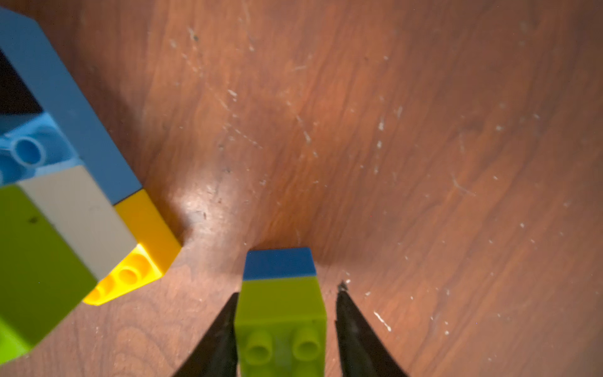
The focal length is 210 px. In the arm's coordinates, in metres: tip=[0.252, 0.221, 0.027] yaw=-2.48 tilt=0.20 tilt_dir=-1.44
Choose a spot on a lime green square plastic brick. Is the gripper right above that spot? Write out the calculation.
Lime green square plastic brick: at (281, 313)
Going straight down, the gripper lands at: (296, 307)
Error right in the picture ≈ -0.007 m
Error up in the picture ≈ 0.017 m, ignoring height (the point only appears below the landing spot because of the viewpoint)
Picture right, in the arm's axes = (cos(yaw), sin(yaw)) = (cos(-2.48), sin(-2.48)) = (-0.789, -0.614)
Picture up, in the arm's axes = (-sin(yaw), cos(yaw)) = (0.614, -0.789)
Move = error right × picture right + error up × picture up = -0.007 × (-0.789, -0.614) + 0.017 × (0.614, -0.789) = (0.016, -0.009) m
Target = tip + move = (0.252, 0.221) + (0.016, -0.009) = (0.268, 0.212) m
Distance to move = √(0.016² + (-0.009)²) = 0.018 m
Lined up (within 0.02 m)? 0.018 < 0.02, so yes
